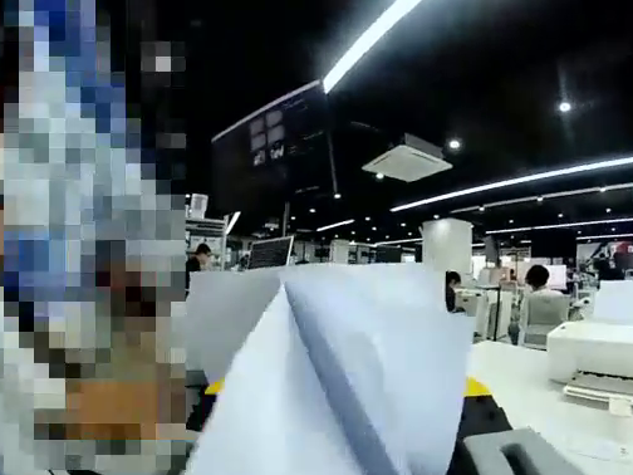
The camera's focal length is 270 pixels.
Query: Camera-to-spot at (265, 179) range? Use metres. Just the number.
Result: 0.86
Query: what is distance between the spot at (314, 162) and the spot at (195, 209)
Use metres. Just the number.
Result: 4.28
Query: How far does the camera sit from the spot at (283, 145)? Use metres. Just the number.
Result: 0.80
